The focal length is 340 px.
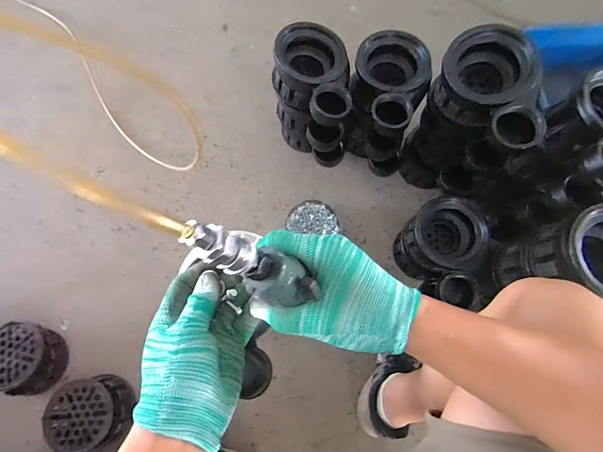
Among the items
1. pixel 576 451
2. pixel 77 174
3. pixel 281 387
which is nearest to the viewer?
pixel 576 451

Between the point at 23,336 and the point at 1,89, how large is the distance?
2.211 ft

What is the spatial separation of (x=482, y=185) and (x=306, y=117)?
0.439m

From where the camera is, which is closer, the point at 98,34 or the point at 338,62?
the point at 338,62

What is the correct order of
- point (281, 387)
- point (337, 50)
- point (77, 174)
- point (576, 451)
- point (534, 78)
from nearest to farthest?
point (576, 451)
point (534, 78)
point (337, 50)
point (281, 387)
point (77, 174)

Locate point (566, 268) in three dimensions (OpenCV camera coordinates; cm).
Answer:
(37.5, 6.1, 47.9)

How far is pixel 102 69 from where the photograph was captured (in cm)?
93.3

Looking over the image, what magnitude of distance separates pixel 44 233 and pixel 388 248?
33.24 inches

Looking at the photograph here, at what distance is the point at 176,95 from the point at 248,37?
0.274 metres

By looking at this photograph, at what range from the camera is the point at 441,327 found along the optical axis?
0.255 meters

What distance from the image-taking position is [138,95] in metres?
0.926

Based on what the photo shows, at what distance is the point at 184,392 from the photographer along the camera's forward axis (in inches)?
9.85

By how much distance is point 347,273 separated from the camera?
0.849 feet

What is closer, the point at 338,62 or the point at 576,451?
the point at 576,451

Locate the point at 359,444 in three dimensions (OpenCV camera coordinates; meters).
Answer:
(0.122, 0.456, 0.703)

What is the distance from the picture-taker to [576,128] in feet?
1.798

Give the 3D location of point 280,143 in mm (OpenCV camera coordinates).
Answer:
(-55, -214, 880)

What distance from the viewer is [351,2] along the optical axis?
101.9 centimetres

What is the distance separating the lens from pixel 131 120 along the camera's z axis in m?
0.897

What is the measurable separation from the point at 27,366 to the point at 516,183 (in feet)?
3.468

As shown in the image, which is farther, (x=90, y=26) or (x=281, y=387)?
(x=90, y=26)

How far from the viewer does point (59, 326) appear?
0.756 meters

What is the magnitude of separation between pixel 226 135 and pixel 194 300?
68.2cm
